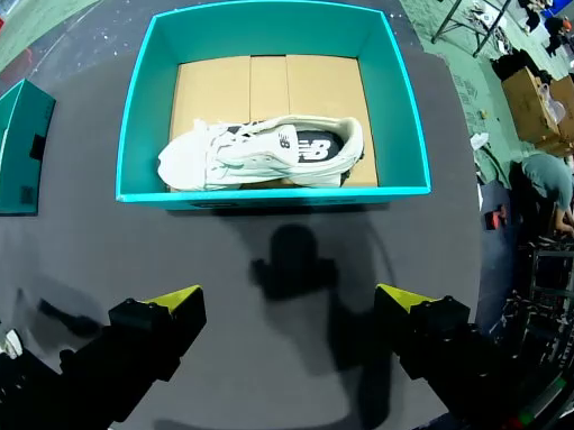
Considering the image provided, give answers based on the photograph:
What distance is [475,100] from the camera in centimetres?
127.0

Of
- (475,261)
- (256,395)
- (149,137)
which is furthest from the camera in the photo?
(475,261)

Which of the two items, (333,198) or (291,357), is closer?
(333,198)

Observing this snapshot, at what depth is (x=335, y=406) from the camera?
0.358 metres

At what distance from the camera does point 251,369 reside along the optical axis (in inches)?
13.94

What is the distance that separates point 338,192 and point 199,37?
352 mm

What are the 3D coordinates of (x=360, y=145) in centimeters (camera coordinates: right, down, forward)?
(8.8, -8.4, 26.9)

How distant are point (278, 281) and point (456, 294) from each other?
1.240 ft

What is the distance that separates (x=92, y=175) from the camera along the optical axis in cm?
34.9

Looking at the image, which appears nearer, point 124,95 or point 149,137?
point 149,137

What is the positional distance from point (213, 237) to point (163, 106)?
233 mm

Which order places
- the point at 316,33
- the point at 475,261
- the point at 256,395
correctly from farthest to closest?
the point at 475,261 → the point at 256,395 → the point at 316,33

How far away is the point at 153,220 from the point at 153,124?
159 millimetres

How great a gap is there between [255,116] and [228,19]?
177 mm

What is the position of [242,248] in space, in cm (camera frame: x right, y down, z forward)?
(-7.0, 5.3, 36.4)

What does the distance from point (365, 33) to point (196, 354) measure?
2.100ft

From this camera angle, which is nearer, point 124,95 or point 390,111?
point 390,111

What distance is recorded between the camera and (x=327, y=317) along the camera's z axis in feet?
1.208

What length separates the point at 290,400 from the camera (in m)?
0.354

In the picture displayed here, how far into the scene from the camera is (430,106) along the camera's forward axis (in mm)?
404

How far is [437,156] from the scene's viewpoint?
1.309 ft

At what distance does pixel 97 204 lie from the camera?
1.142 ft

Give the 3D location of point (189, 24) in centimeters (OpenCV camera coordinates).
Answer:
(-15.9, -30.3, 26.6)
